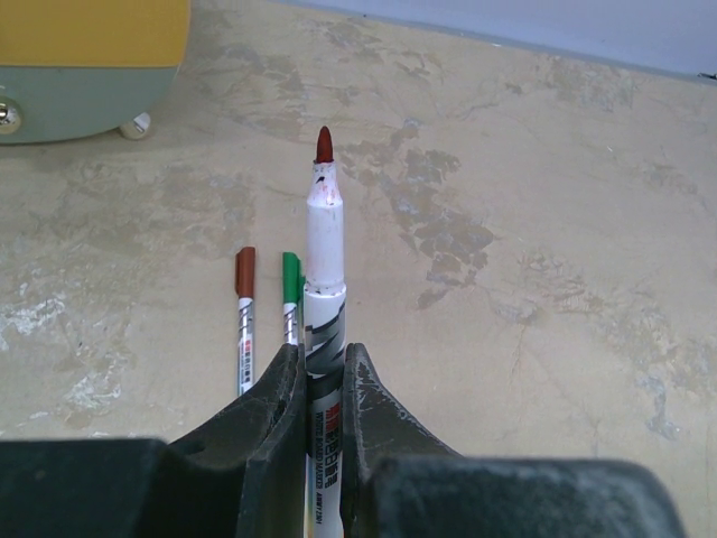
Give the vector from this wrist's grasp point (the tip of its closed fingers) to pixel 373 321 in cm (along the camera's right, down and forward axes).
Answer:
(2.1, 1.6, 24.0)

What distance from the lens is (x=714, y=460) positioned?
1.433ft

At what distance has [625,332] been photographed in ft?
1.528

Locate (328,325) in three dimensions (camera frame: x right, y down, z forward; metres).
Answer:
(-0.007, 0.013, 0.110)

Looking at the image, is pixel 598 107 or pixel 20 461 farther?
pixel 598 107

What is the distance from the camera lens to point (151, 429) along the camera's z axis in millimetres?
307

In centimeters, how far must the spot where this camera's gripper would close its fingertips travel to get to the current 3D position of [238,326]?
21.9

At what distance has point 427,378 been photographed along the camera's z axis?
383 mm

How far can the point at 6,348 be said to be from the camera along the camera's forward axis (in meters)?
0.300

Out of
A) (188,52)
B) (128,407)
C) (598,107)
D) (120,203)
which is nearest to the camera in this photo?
(128,407)

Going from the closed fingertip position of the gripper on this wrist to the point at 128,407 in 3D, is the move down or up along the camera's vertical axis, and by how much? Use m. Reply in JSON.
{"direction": "down", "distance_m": 0.064}

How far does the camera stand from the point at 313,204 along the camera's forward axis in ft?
0.328

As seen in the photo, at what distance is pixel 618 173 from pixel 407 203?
28.6 centimetres

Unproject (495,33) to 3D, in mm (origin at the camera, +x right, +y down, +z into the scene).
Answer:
(173, -297, 608)

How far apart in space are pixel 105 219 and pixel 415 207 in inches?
10.14

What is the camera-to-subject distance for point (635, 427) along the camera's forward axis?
0.424m

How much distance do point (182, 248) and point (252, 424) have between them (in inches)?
12.03

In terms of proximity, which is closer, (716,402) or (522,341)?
(522,341)

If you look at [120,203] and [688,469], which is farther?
[688,469]

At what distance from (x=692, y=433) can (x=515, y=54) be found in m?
0.455

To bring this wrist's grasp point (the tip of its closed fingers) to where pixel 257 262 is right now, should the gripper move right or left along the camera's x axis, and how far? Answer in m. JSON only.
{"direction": "left", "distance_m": 0.071}

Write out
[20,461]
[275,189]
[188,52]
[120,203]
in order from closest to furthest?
[20,461], [120,203], [275,189], [188,52]

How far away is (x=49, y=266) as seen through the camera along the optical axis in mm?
328

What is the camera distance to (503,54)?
58.5cm

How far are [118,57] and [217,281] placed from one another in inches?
6.31

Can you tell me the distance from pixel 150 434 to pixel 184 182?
0.193 m

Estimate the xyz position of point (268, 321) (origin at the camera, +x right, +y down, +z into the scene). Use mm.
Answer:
(-68, 39, 361)
